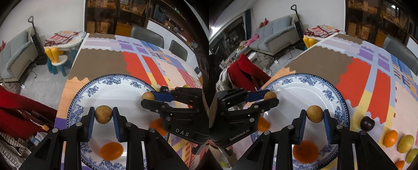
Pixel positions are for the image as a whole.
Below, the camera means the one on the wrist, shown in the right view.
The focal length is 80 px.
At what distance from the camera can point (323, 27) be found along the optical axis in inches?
42.13

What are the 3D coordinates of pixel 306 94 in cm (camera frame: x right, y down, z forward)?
(-1.8, 0.9, 17.5)

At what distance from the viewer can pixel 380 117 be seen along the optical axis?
12.9cm

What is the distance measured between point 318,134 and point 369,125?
9.3 centimetres

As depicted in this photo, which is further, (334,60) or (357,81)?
(334,60)

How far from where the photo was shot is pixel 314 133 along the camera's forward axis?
129mm

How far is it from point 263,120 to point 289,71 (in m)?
0.155

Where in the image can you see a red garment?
(243, 73)

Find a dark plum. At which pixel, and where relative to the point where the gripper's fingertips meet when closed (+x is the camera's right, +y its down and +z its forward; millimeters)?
(367,123), offset (91, 21, -19)

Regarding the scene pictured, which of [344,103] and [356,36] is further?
[356,36]

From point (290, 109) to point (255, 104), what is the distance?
76 mm

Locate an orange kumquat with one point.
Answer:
(391, 138)

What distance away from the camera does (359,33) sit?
0.790 meters

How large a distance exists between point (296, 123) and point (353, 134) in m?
0.065

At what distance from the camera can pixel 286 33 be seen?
1339mm

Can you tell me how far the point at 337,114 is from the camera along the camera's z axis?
139 mm

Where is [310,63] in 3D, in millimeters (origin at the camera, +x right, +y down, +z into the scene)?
(-13, -84, 241)

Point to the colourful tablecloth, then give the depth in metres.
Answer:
(359, 81), 0.188 metres

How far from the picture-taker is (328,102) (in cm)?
15.6

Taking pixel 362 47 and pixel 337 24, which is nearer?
pixel 362 47

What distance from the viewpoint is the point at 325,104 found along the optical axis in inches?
6.13
